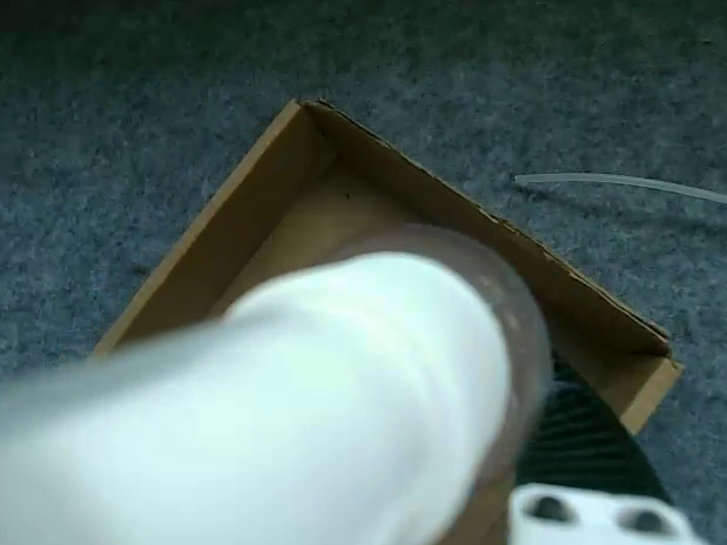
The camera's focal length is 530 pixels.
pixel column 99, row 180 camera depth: 26 centimeters.
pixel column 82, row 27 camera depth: 28 centimeters.
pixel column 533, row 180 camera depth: 21 centimeters.
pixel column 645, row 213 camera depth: 20 centimeters.
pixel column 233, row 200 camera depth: 20 centimeters.
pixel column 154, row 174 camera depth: 25 centimeters.
